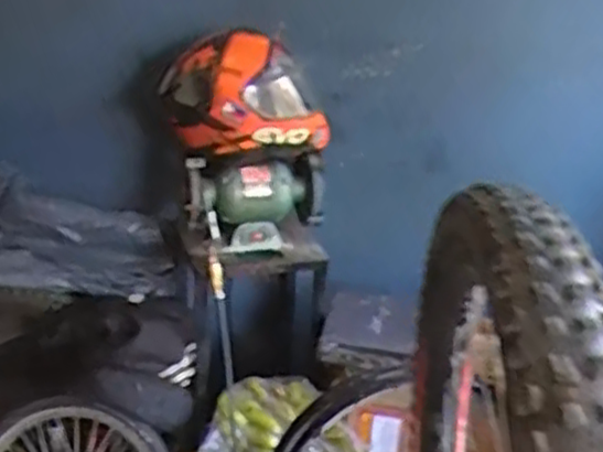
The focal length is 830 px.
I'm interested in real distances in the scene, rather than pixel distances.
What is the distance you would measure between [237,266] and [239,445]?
0.378m

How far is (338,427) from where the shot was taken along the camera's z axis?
1759mm

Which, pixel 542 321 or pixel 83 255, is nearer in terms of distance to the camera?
pixel 542 321

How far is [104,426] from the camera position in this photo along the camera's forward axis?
1.794 m

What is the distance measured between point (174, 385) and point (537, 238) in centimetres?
141.9

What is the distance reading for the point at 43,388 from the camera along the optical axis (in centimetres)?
203.9

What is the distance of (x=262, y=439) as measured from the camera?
1757 millimetres

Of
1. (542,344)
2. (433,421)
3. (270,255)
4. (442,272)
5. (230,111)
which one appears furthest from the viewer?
(270,255)

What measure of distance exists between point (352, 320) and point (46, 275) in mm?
695

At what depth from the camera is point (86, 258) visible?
1.870m

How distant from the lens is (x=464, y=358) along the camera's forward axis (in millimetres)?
857

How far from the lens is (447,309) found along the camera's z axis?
2.830ft

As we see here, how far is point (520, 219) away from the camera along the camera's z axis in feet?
1.662

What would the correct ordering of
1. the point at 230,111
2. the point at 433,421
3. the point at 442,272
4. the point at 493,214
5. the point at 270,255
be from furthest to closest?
1. the point at 270,255
2. the point at 230,111
3. the point at 433,421
4. the point at 442,272
5. the point at 493,214

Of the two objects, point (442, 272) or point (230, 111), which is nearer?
point (442, 272)

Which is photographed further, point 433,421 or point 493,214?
point 433,421

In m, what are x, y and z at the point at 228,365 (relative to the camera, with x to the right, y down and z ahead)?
(-0.167, 0.320, 1.904)

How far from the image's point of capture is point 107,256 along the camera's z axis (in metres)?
1.919

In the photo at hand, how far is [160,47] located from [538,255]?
4.745 ft

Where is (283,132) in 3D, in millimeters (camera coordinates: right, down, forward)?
(-37, -194, 1731)

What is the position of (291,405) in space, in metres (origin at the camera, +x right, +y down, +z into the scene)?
(-0.021, 0.384, 1.780)

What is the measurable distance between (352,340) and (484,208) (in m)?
1.320

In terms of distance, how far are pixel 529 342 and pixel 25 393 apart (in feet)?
6.145
